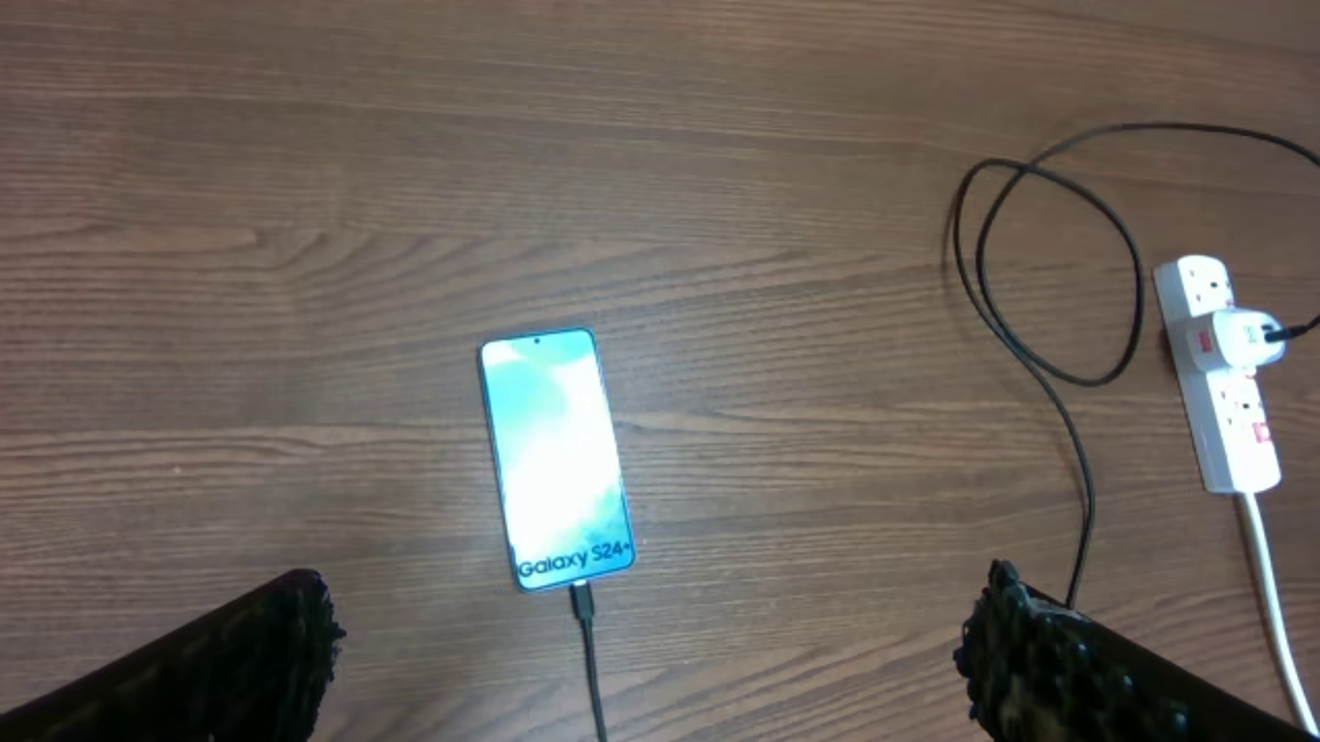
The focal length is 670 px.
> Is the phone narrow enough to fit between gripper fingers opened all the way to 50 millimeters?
No.
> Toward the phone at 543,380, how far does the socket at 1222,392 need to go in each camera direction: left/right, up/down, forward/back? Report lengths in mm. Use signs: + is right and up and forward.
-551, 12, -133
